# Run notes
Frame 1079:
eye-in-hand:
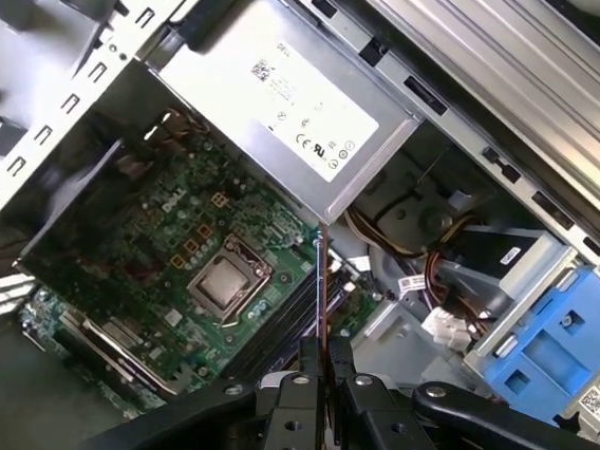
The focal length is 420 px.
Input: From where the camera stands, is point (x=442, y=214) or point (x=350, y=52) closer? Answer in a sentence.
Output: In the comparison between point (x=442, y=214) and point (x=350, y=52), the closer to the camera is point (x=350, y=52).
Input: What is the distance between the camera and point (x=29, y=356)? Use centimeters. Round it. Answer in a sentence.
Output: The camera depth at point (x=29, y=356) is 36 centimeters.
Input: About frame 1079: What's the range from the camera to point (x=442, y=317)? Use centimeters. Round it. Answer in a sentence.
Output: From where the picture was taken, point (x=442, y=317) is about 27 centimeters away.
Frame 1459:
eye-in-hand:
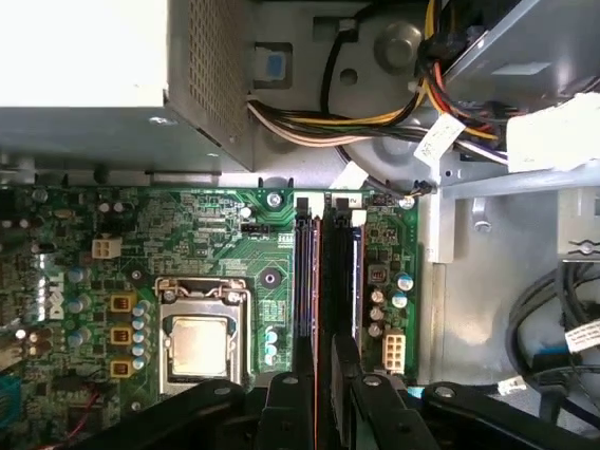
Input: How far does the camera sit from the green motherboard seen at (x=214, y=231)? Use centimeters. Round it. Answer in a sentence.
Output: The green motherboard seen at (x=214, y=231) has a depth from the camera of 23 centimeters.
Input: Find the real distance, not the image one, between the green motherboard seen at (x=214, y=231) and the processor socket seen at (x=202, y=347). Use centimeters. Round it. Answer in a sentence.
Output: The distance from the green motherboard seen at (x=214, y=231) to the processor socket seen at (x=202, y=347) is 6 centimeters.
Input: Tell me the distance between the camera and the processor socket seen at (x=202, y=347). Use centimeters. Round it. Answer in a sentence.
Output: Measured from the camera, the processor socket seen at (x=202, y=347) is 23 centimeters away.
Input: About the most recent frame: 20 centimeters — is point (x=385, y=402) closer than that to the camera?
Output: yep
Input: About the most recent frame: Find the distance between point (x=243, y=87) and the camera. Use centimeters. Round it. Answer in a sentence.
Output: The z-distance from the camera to point (x=243, y=87) is 20 centimeters.
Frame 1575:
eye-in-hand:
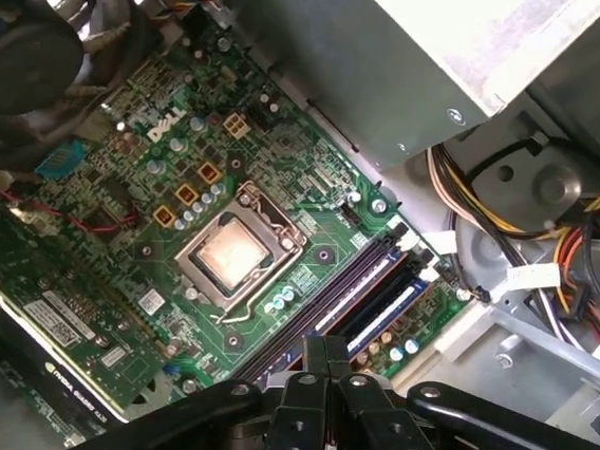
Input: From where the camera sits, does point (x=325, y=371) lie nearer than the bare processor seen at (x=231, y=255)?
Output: yep
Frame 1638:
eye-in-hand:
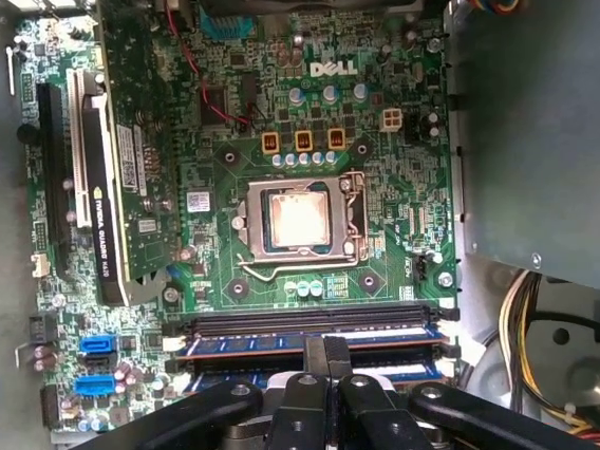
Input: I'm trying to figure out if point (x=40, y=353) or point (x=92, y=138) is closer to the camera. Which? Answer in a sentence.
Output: Comparing point (x=40, y=353) with point (x=92, y=138), the nearer to the camera is point (x=92, y=138).
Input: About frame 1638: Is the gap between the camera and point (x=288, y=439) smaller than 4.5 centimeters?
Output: nope
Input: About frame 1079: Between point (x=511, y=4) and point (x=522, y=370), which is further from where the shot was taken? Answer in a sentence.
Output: Between point (x=522, y=370) and point (x=511, y=4), the more distant from the lens is point (x=511, y=4).
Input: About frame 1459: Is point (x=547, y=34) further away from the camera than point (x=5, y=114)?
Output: yep
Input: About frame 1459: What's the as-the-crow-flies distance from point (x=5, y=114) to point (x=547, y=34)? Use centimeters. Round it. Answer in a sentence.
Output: Between point (x=5, y=114) and point (x=547, y=34), the distance is 16 centimeters.
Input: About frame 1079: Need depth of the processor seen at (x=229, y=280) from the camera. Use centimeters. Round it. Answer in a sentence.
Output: The z-distance from the camera to the processor seen at (x=229, y=280) is 37 centimeters.
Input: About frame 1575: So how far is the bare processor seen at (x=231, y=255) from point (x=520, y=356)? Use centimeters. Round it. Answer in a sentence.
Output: In the real scene, the bare processor seen at (x=231, y=255) and point (x=520, y=356) are separated by 19 centimeters, point to point.
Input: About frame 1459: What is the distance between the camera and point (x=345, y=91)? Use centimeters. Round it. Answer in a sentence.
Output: From where the picture was taken, point (x=345, y=91) is about 24 centimeters away.
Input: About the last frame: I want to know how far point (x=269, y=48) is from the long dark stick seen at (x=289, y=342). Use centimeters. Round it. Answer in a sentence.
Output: The Euclidean distance from point (x=269, y=48) to the long dark stick seen at (x=289, y=342) measures 16 centimeters.
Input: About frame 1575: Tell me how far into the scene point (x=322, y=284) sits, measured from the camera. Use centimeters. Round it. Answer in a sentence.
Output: Along the camera's viewing axis, point (x=322, y=284) is 25 centimeters out.
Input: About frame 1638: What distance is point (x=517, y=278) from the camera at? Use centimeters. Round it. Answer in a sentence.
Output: Point (x=517, y=278) has a depth from the camera of 23 centimeters.
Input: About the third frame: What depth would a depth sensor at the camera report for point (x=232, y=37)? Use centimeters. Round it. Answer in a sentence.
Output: The distance from the camera to point (x=232, y=37) is 25 centimeters.
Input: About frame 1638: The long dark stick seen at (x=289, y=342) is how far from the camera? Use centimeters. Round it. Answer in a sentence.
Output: The picture puts the long dark stick seen at (x=289, y=342) at a depth of 21 centimeters.
